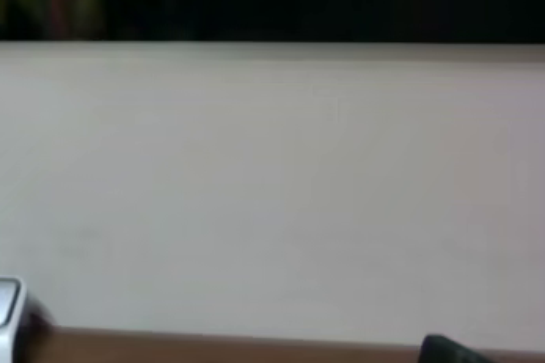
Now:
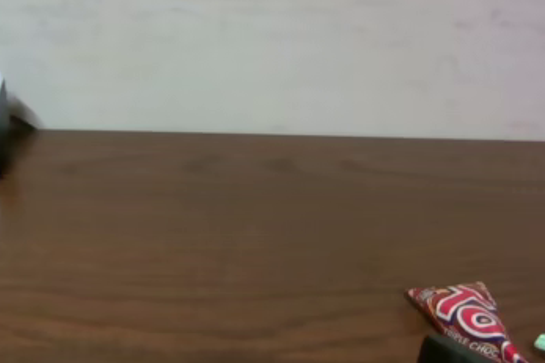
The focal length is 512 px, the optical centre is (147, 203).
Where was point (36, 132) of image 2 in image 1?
[52, 331]
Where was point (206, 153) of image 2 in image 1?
[203, 359]
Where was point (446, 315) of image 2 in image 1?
out of view
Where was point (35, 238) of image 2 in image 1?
out of view
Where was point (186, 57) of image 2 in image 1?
[186, 272]
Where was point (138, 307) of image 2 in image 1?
out of view
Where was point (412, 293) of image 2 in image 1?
out of view
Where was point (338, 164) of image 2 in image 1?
out of view
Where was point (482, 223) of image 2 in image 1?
out of view
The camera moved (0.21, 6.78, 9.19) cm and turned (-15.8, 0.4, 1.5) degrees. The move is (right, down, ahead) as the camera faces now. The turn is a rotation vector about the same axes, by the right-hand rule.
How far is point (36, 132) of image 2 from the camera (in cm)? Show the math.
Match in image 1: (52, 331)
Lens distortion: small
With the camera's turn undone = (52, 331) rotated by (15.8, -0.4, -1.5) degrees = (53, 190)
Shift in y = 190 − 132 = 58 px
Pixels from centre = 190 − 203 = -13 px
Depth = (focal length × move down − pixels from centre × move ahead) / shift = (512 × 6.78 − (-13) × 9.19) / 58 = (3471.36 − (-119.47)) / 58 = 3590.83 / 58 = 61.9 cm
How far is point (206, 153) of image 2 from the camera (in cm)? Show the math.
Match in image 1: (203, 359)
Lens distortion: small
With the camera's turn undone = (203, 359) rotated by (15.8, -0.4, -1.5) degrees = (199, 212)
Shift in y = 212 − 153 = 59 px
Pixels from centre = 212 − 203 = 9 px
Depth = (focal length × move down − pixels from centre × move ahead) / shift = (512 × 6.78 − 9 × 9.19) / 59 = (3471.36 − 82.71) / 59 = 3388.65 / 59 = 57.4 cm
